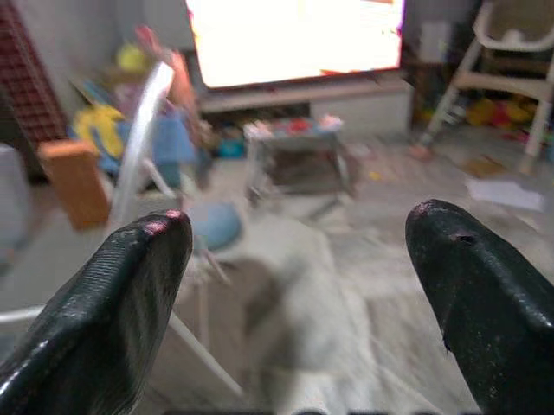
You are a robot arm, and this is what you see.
The depth gap between the spot at pixel (117, 242) and the farther spot at pixel (295, 401) is 79.8 cm.
Comparing how far the spot at pixel (464, 355) and the spot at pixel (95, 186) are from the camera, the farther is the spot at pixel (95, 186).
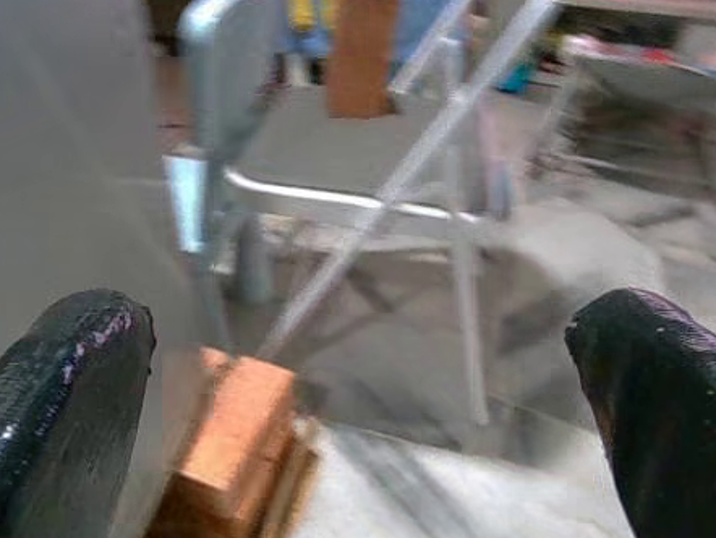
The depth gap between the spot at pixel (300, 525) and the farther spot at pixel (496, 426) is 15.9 cm.
Comparing how far the spot at pixel (593, 378) and the spot at pixel (185, 255) are from the camera, the farther is the spot at pixel (185, 255).
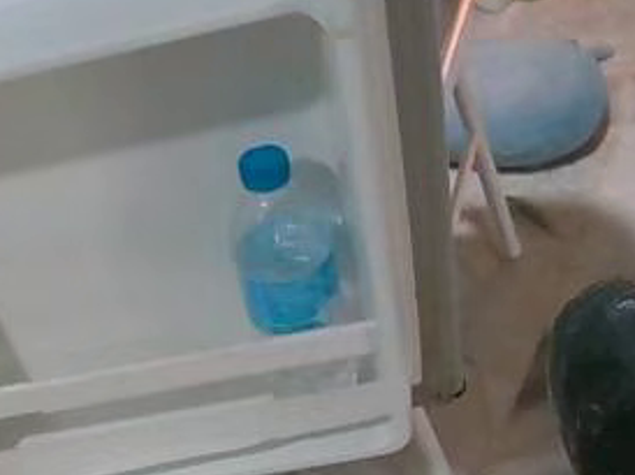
The depth gap between the spot at pixel (629, 313) and the farther spot at pixel (494, 181) is 107.4 cm.
Comparing how far the spot at pixel (295, 19) and the spot at pixel (466, 100) are from the camera, the farther is the spot at pixel (466, 100).
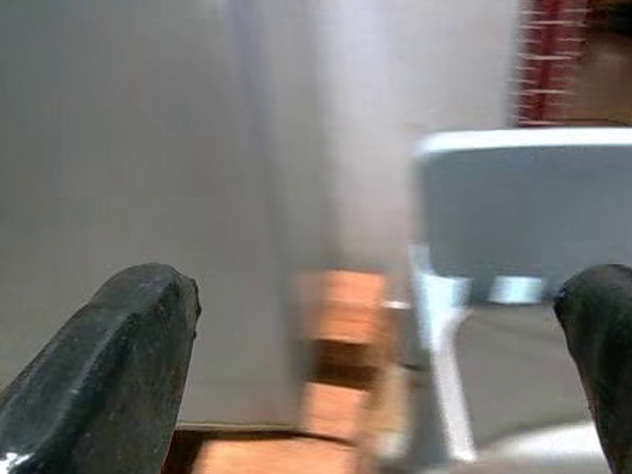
The depth gap between the spot at pixel (606, 294) and the farther spot at pixel (357, 30) is 81.6 cm.
Comparing how far the spot at pixel (134, 425) and the spot at pixel (424, 234) are from the camera, the farther is the spot at pixel (424, 234).
